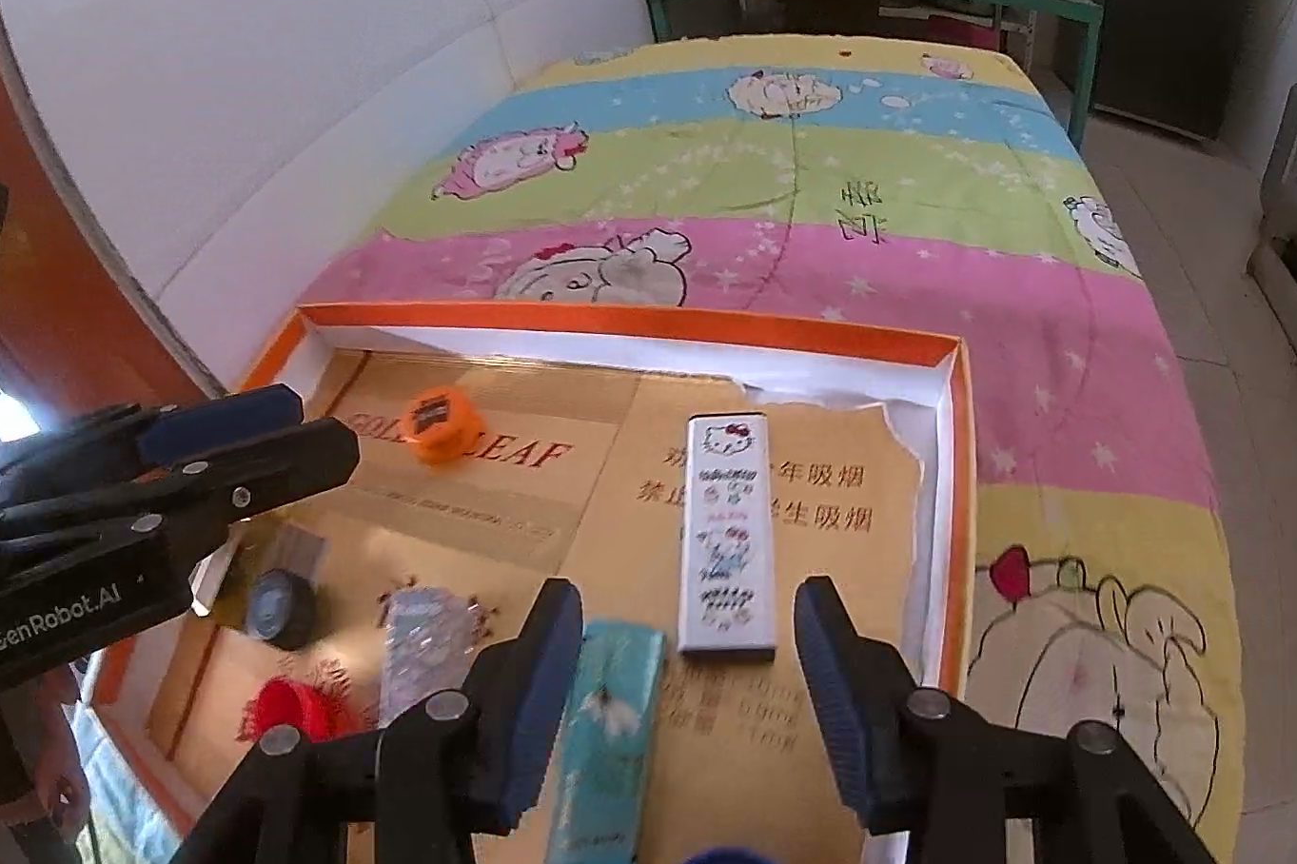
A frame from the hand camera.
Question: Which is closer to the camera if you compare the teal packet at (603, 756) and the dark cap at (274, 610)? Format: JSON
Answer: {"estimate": "teal packet"}

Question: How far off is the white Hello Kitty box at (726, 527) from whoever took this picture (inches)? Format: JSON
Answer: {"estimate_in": 6.4}

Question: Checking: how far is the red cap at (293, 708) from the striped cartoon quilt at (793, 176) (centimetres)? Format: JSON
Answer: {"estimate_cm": 34.1}

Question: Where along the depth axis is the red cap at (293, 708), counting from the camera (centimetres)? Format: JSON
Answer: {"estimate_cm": 14.8}

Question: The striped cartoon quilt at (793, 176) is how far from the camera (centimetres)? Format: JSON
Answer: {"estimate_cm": 29.9}

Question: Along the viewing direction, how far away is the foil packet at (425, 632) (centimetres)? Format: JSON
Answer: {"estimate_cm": 14.5}

